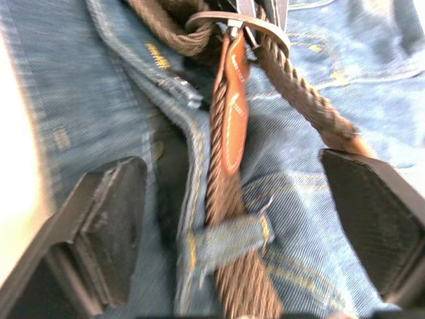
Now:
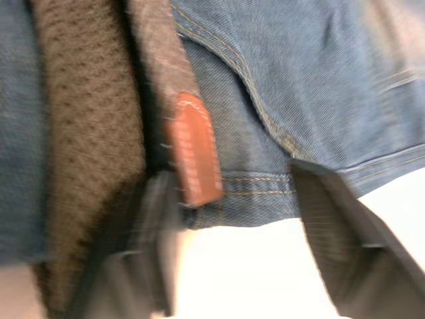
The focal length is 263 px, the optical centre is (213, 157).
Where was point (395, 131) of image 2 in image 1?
out of view
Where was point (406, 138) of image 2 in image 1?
out of view
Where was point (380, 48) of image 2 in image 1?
out of view
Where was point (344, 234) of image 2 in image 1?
on the gripper
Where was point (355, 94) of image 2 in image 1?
out of view
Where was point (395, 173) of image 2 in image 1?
out of view
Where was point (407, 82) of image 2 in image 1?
out of view
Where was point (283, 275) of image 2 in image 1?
out of view
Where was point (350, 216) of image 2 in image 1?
on the gripper
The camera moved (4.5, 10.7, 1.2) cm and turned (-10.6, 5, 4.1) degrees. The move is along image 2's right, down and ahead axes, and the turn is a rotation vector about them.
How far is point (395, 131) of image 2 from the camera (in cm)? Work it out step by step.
Same point in image 1: out of view, so can't triangulate
Estimated depth ~ 20.8 cm
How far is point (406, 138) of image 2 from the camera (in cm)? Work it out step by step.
Same point in image 1: out of view, so can't triangulate
Estimated depth ~ 21.5 cm
